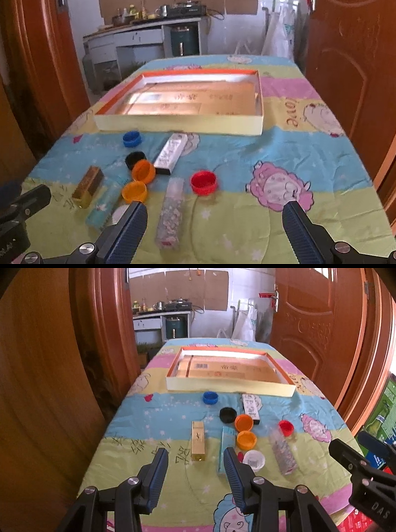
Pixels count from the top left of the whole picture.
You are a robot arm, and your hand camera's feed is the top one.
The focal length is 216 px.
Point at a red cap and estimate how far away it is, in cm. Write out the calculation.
Location: (204, 183)
Endpoints: (190, 184), (217, 182)
Apparent size = √((217 - 190)² + (184 - 182)²) = 27 px
Actual size ≈ 3.2 cm
Distance from the camera = focal length · actual size / apparent size = 216 · 3.2 / 27 = 25.6 cm
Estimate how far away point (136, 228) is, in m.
0.095
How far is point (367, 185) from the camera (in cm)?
23.1
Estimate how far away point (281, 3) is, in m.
1.793
